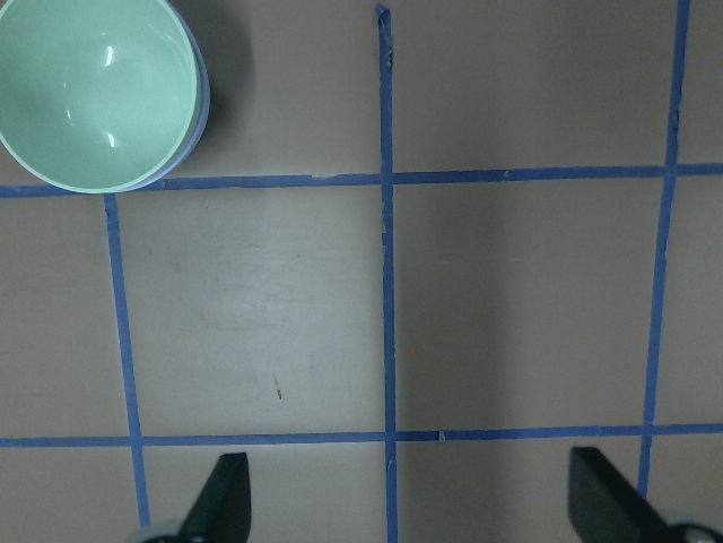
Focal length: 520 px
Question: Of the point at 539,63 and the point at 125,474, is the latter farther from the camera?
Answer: yes

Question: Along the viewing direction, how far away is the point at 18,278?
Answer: 46.7 centimeters

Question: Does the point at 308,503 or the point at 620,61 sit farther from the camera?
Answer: the point at 308,503

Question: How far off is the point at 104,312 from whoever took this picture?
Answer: 47.2 centimeters

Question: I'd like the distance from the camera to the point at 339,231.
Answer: 45.7 centimeters

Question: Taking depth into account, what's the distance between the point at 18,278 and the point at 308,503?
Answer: 33.8 centimeters

